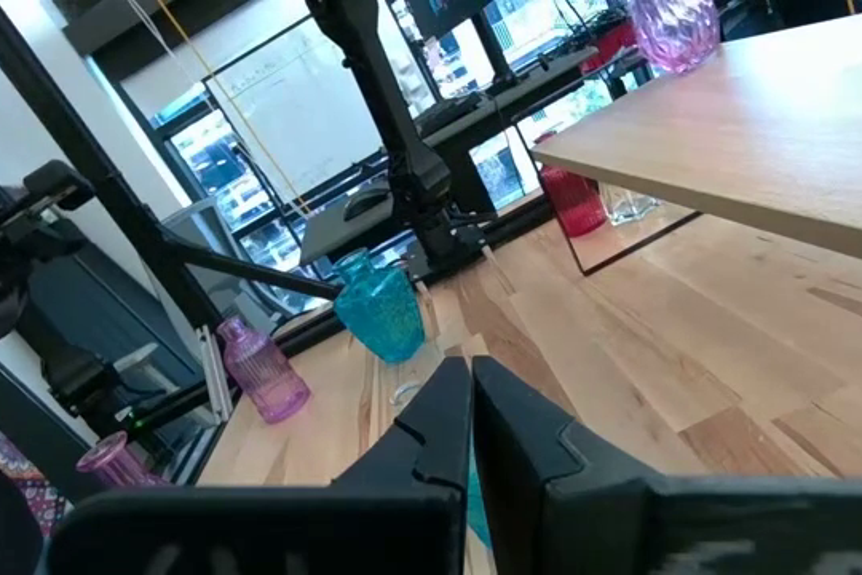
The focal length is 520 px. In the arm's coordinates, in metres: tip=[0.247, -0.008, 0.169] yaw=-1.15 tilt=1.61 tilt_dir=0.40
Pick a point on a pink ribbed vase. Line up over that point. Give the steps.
Pink ribbed vase: pixel (674, 23)
Spot straight below the gripper: below the image
Error right in the image ≈ 0.229 m
Error up in the image ≈ 0.364 m
Image right, in the arm's axes = (cos(yaw), sin(yaw)) = (cos(-1.15), sin(-1.15)) = (0.408, -0.913)
Image up, in the arm's axes = (-sin(yaw), cos(yaw)) = (0.913, 0.408)
Move = error right * image right + error up * image up = 0.229 * (0.408, -0.913) + 0.364 * (0.913, 0.408) = (0.426, -0.061) m
Target = tip + move = (0.247, -0.008) + (0.426, -0.061) = (0.673, -0.069) m
Distance to move = sqrt(0.426^2 + (-0.061)^2) = 0.430 m
Lined up already (within 0.02 m)? 0.430 >= 0.02, so no
